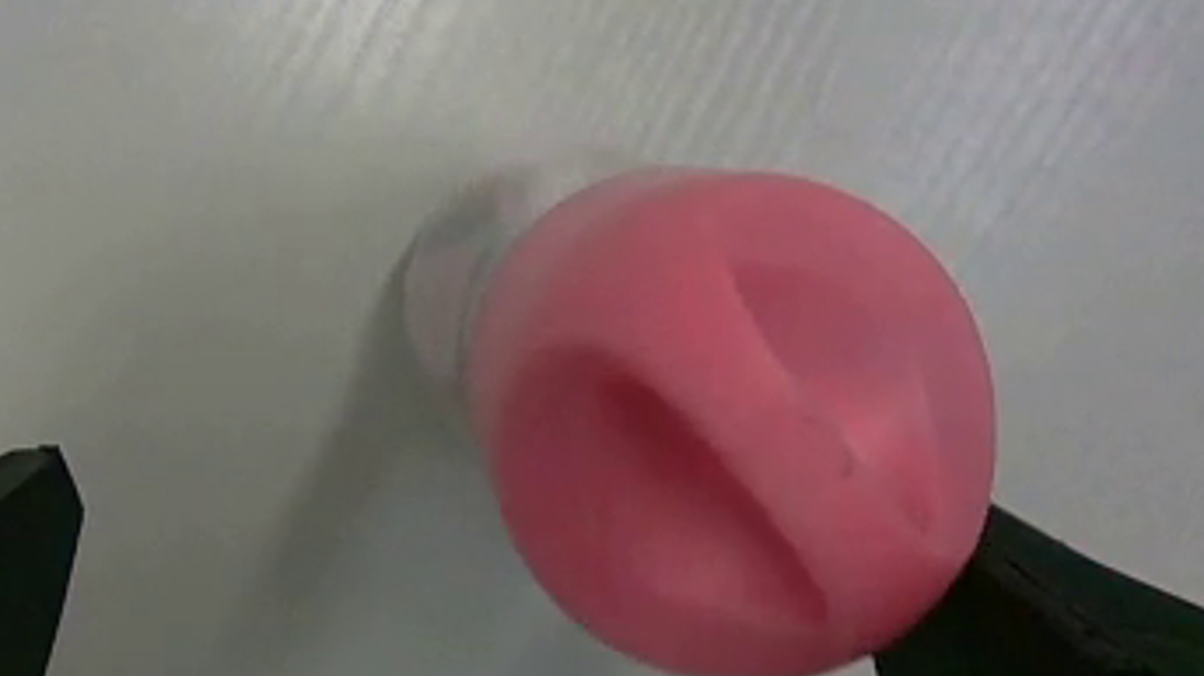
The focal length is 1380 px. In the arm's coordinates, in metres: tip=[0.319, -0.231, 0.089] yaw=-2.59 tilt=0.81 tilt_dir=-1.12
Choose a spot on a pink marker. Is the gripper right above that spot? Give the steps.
Pink marker: pixel (722, 376)
Spot straight below the gripper: (425, 396)
Offset right in the image ≈ 0.018 m
Offset up in the image ≈ 0.017 m
Image right, in the arm's axes = (cos(yaw), sin(yaw)) = (cos(-2.59), sin(-2.59)) = (-0.852, -0.524)
Image up, in the arm's axes = (-sin(yaw), cos(yaw)) = (0.524, -0.852)
Move = offset right × image right + offset up × image up = 0.018 × (-0.852, -0.524) + 0.017 × (0.524, -0.852) = (-0.006, -0.024) m
New position = tip + move = (0.319, -0.231) + (-0.006, -0.024) = (0.313, -0.255) m
Distance to move = √((-0.006)² + (-0.024)²) = 0.025 m
Lined up (within 0.02 m)? 0.025 ≥ 0.02, so no
